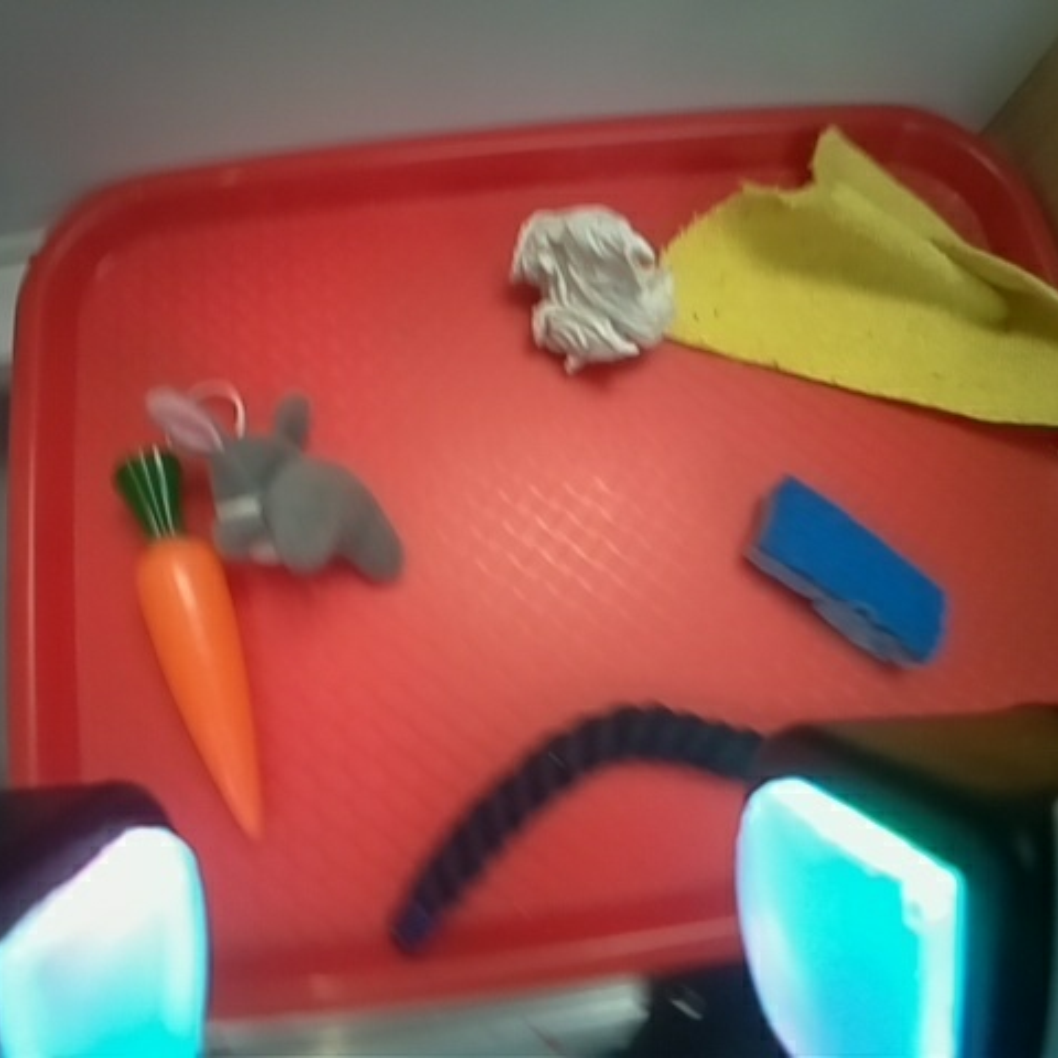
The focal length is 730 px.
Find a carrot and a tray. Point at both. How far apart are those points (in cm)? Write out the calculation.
Carrot: pixel (184, 589), depth ≈ 22.4 cm
Tray: pixel (569, 512), depth ≈ 25.4 cm
Gap across the image ≈ 12.6 cm
Depth gap = 25.4 − 22.4 = 3.0 cm
Straight-line distance = √(gap across the image² + depth gap²) = √(12.6² + 3.0²) = 13.0 cm
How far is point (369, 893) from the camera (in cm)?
22.7
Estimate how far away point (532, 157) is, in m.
0.279
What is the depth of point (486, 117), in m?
0.277
